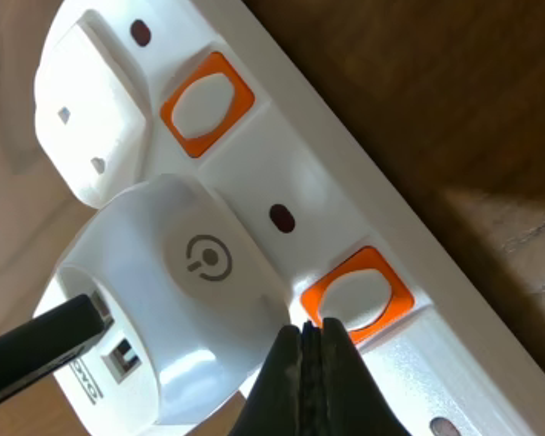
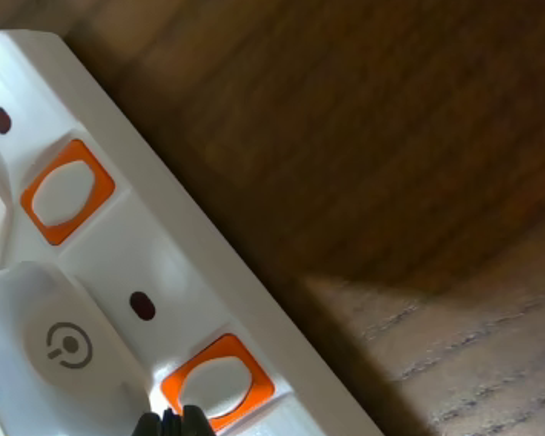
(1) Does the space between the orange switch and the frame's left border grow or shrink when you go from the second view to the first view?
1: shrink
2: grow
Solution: 2: grow
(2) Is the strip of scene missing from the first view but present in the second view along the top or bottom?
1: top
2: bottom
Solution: 1: top
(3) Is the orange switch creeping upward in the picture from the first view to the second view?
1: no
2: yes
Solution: 1: no
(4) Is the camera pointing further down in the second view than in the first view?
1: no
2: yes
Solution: 1: no
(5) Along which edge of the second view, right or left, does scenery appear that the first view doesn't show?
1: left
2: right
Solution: 2: right
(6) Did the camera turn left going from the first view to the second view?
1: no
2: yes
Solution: 1: no
